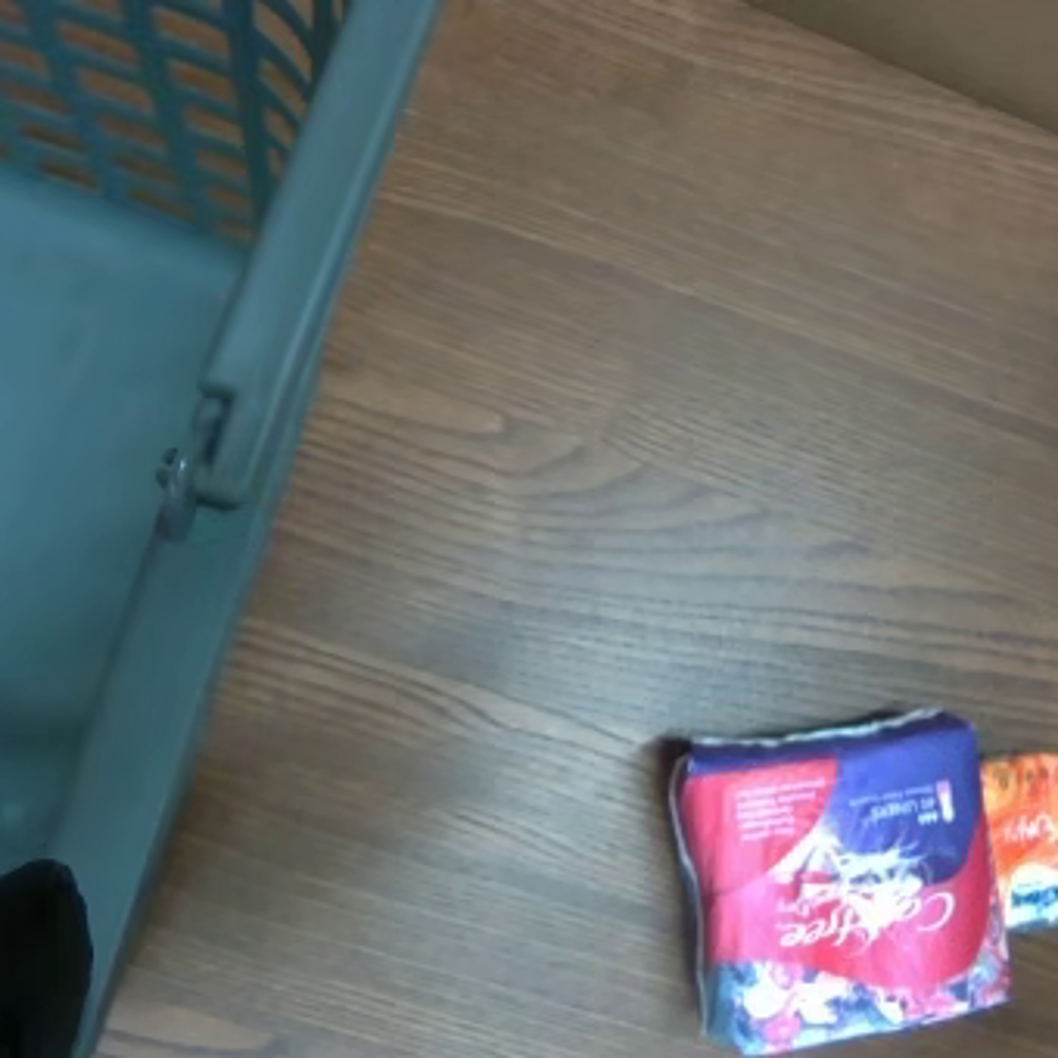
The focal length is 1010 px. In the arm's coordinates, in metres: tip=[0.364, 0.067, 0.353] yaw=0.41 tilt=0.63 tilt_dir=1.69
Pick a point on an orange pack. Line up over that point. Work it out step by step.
Orange pack: pixel (1025, 798)
Where the gripper would land: (430, 757)
Error right in the picture ≈ 0.264 m
Error up in the picture ≈ -0.017 m
Picture right, in the arm's axes = (cos(yaw), sin(yaw)) = (cos(0.41), sin(0.41)) = (0.917, 0.399)
Picture up, in the arm's axes = (-sin(yaw), cos(yaw)) = (-0.399, 0.917)
Move = error right · picture right + error up · picture up = 0.264 · (0.917, 0.399) + (-0.017) · (-0.399, 0.917) = (0.249, 0.090) m
Goal = tip + move = (0.364, 0.067) + (0.249, 0.090) = (0.613, 0.157) m
Length of the move = √(0.249² + 0.090²) = 0.265 m
Lined up before moving (within 0.02 m)? 0.265 ≥ 0.02, so no
